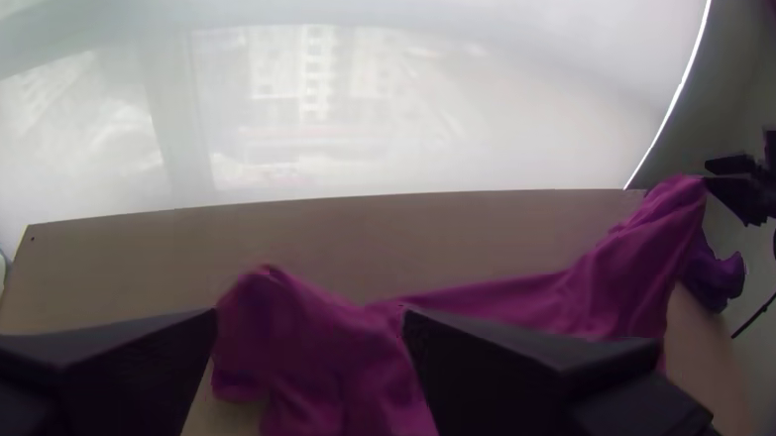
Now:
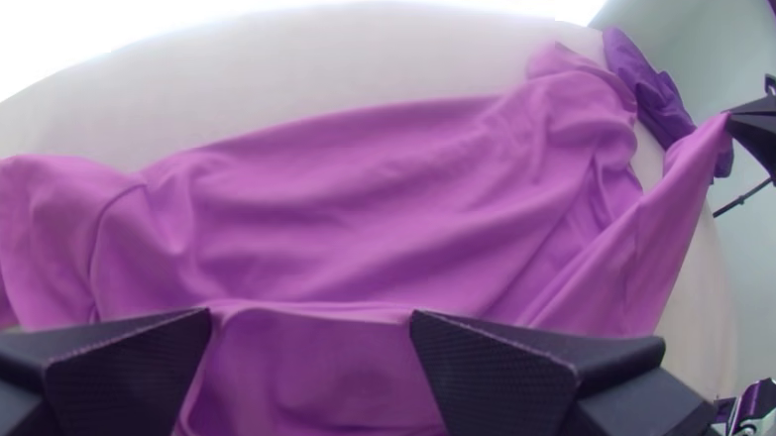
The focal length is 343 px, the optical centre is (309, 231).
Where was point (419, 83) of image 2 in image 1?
[520, 264]
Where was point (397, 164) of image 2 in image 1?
[509, 320]
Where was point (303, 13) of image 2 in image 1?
[449, 202]
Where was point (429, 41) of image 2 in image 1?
[526, 229]
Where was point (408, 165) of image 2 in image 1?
[515, 320]
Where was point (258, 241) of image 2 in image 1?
hidden
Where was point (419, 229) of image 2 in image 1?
hidden
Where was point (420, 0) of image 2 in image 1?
[520, 192]
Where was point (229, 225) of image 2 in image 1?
hidden
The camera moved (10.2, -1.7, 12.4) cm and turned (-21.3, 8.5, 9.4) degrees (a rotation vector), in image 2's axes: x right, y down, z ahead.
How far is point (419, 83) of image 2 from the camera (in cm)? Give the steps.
In image 1: (520, 264)
Lens distortion: too large to triangulate
Depth ≈ 23.7 cm
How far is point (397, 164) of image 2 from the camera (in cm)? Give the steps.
In image 1: (509, 320)
Lens distortion: too large to triangulate
Depth ≈ 19.9 cm
